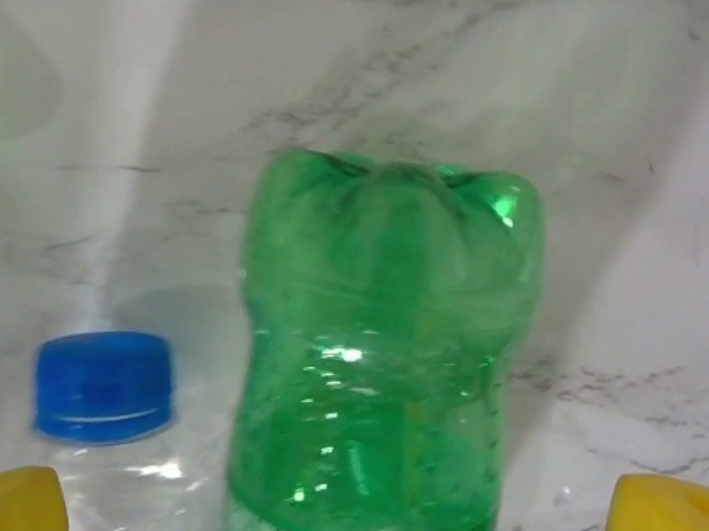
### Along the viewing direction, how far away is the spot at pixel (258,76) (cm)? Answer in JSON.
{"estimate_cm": 16.1}

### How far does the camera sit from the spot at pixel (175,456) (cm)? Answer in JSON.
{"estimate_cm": 17.8}

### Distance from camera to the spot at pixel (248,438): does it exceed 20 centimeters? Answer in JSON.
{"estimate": false}

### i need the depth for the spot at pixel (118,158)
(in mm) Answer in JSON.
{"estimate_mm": 161}

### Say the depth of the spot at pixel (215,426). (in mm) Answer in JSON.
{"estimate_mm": 177}

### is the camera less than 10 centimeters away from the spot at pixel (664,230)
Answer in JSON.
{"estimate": false}

